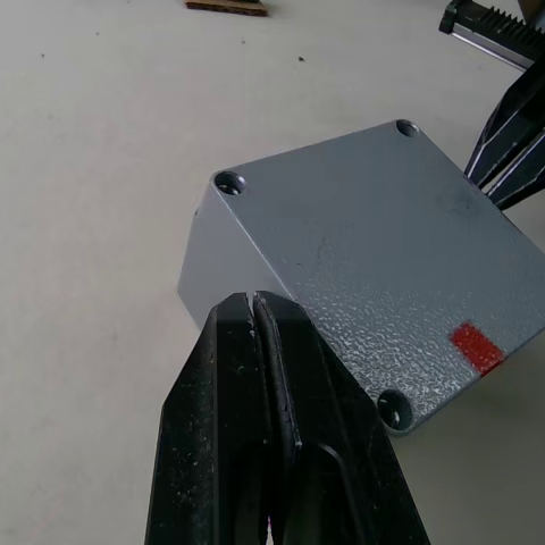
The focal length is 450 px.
How far off is the small red sticker located at [477, 349] from whoever took this picture? A rough figure will do. Say it as you would aloud. Answer: Ten centimetres.
Compute the real length of the small red sticker located at [477, 349]. A rough figure will do. Say it as you would aloud. Answer: One centimetre.
